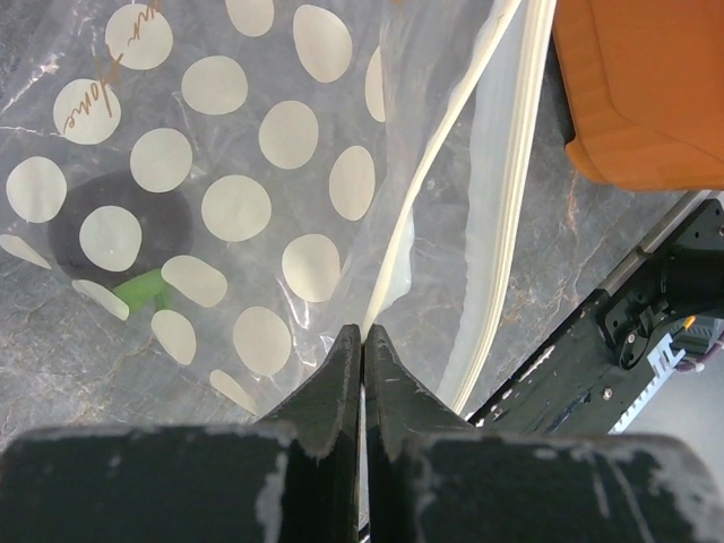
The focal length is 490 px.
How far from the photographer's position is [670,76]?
303 millimetres

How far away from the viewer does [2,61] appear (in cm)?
25.2

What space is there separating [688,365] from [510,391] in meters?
0.23

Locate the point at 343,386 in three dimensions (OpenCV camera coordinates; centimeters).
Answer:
(-0.4, 2.2, 9.5)

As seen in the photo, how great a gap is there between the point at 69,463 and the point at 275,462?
0.01 metres

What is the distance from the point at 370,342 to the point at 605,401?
0.40 metres

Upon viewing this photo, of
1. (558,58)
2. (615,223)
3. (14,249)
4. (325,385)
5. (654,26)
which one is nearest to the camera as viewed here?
(325,385)

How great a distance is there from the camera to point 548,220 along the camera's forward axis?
0.41 m

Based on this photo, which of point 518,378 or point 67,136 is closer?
point 67,136

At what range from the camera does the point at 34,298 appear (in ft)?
0.86

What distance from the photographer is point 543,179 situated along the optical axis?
1.323ft

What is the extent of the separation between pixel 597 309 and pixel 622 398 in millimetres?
93

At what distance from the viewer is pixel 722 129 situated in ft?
0.95

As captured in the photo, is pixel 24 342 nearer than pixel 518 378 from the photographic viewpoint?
Yes

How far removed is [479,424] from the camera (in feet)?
1.28

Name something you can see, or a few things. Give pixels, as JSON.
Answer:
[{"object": "zipper", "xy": [505, 229]}]

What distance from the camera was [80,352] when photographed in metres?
0.27

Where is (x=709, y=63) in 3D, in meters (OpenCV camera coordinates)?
(0.203, -0.121, 0.279)
